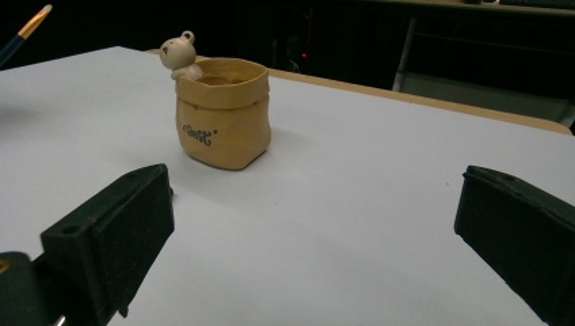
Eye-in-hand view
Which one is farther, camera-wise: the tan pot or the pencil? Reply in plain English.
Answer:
The pencil is further away.
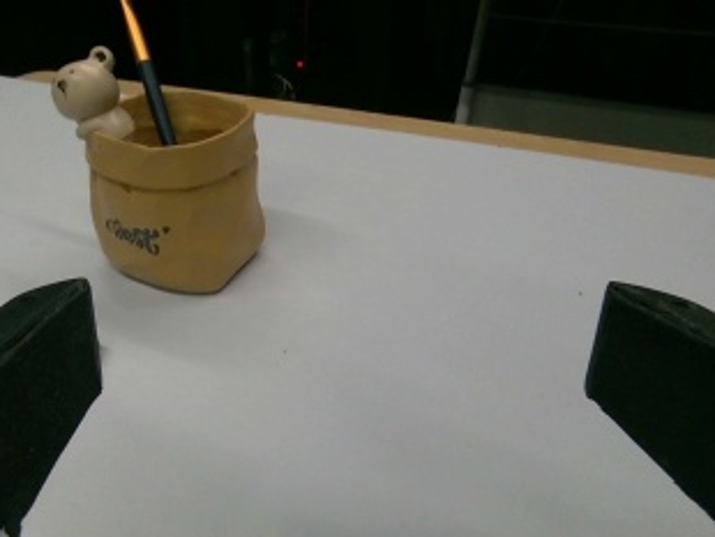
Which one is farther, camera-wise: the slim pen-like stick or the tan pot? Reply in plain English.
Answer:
The slim pen-like stick is further away.
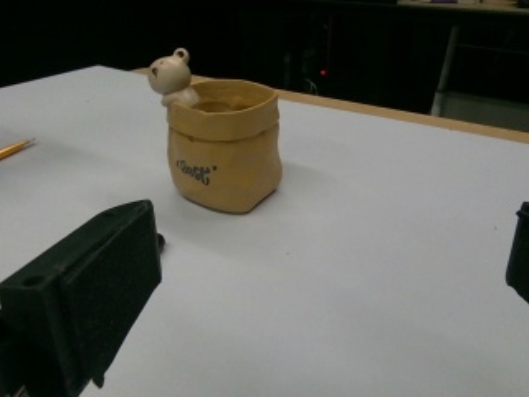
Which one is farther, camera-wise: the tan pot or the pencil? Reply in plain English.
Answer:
The pencil is further away.
